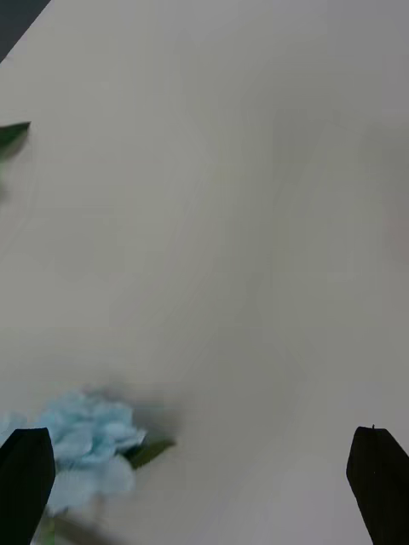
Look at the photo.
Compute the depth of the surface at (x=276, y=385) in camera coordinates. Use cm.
36.9 centimetres

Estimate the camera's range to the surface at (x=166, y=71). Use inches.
17.5 inches

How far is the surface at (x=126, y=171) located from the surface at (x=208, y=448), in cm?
33.4 centimetres

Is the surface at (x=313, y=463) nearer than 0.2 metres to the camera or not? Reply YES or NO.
NO

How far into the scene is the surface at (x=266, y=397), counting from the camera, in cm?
36.6 centimetres

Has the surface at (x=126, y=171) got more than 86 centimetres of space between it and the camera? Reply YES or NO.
NO

